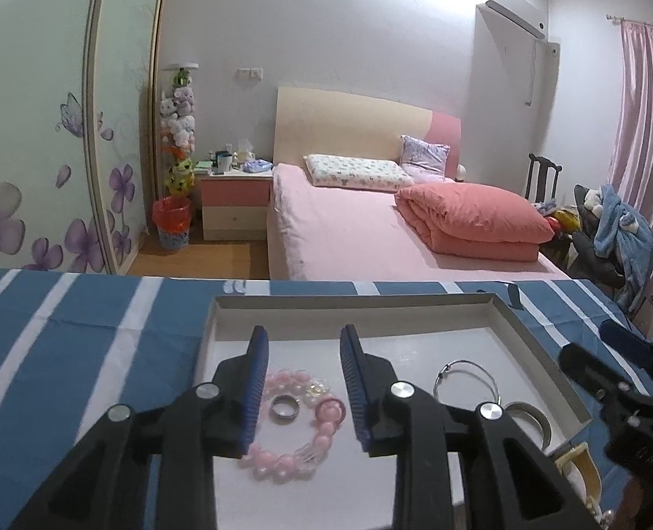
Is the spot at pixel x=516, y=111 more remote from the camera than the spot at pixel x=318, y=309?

yes

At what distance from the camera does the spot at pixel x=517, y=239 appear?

Close to 116 cm.

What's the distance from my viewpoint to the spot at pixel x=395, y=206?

Somewhere near 159 cm.

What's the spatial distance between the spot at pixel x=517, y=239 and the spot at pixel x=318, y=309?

Roughly 125 cm.

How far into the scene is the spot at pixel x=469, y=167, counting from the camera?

That's 235 cm.

